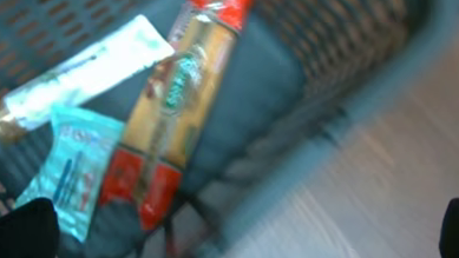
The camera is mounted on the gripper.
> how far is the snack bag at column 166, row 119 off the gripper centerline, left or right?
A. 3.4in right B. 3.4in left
B
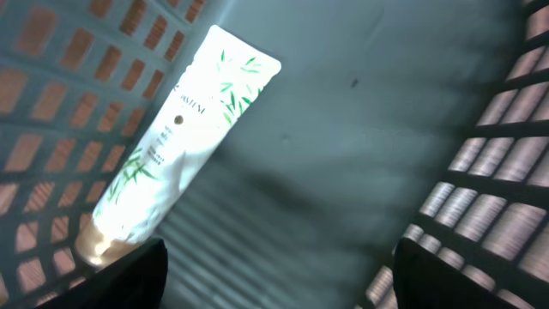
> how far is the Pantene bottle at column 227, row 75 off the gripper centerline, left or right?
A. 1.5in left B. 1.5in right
A
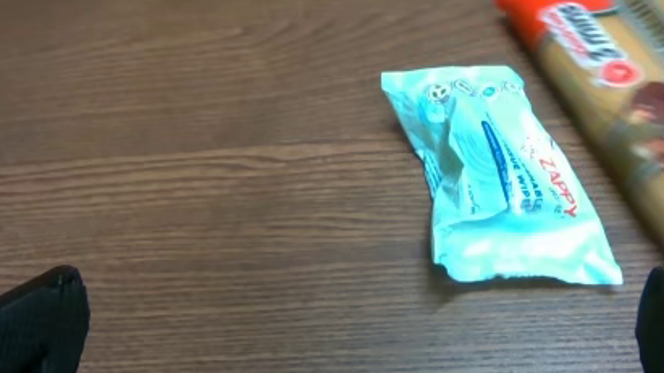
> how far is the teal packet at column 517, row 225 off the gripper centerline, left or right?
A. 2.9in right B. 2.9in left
A
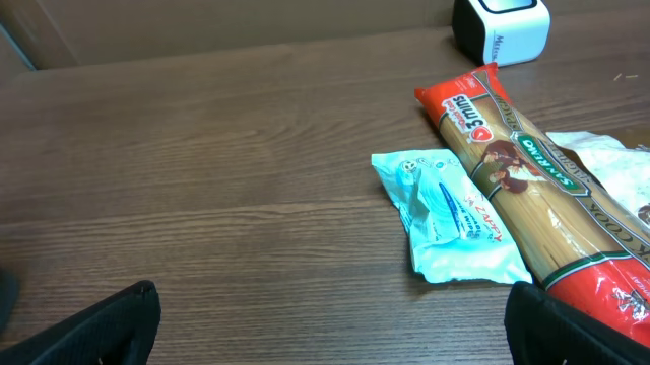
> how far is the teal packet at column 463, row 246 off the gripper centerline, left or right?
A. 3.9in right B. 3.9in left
A
